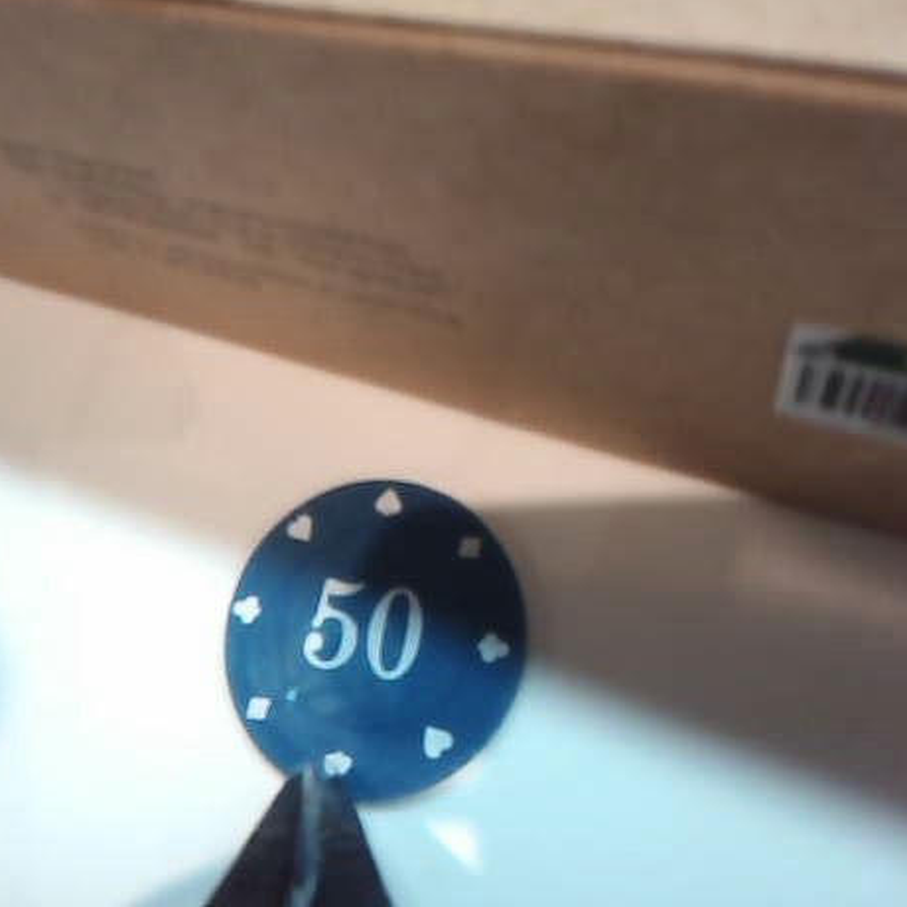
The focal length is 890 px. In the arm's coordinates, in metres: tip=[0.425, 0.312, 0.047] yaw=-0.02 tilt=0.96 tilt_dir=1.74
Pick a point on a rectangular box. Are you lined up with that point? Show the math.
Rectangular box: pixel (409, 196)
Where the gripper would land, going straight down: (353, 782)
Offset right in the image ≈ 0.019 m
Offset up in the image ≈ 0.044 m
Image right, in the arm's axes = (cos(yaw), sin(yaw)) = (cos(-0.02), sin(-0.02)) = (1.000, -0.020)
Image up, in the arm's axes = (-sin(yaw), cos(yaw)) = (0.020, 1.000)
Move = offset right * image right + offset up * image up = 0.019 * (1.000, -0.020) + 0.044 * (0.020, 1.000) = (0.020, 0.044) m
Target = tip + move = (0.425, 0.312) + (0.020, 0.044) = (0.445, 0.356) m
Distance to move = sqrt(0.020^2 + 0.044^2) = 0.048 m
Lined up (within 0.02 m)? 0.048 >= 0.02, so no
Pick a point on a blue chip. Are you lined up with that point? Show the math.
Blue chip: pixel (375, 639)
Where the gripper would land, going straight down: (353, 782)
Offset right in the image ≈ 0.002 m
Offset up in the image ≈ 0.016 m
Image right, in the arm's axes = (cos(yaw), sin(yaw)) = (cos(-0.02), sin(-0.02)) = (1.000, -0.020)
Image up, in the arm's axes = (-sin(yaw), cos(yaw)) = (0.020, 1.000)
Move = offset right * image right + offset up * image up = 0.002 * (1.000, -0.020) + 0.016 * (0.020, 1.000) = (0.002, 0.016) m
Target = tip + move = (0.425, 0.312) + (0.002, 0.016) = (0.427, 0.328) m
Distance to move = sqrt(0.002^2 + 0.016^2) = 0.016 m
Lined up (within 0.02 m)? 0.016 < 0.02, so yes
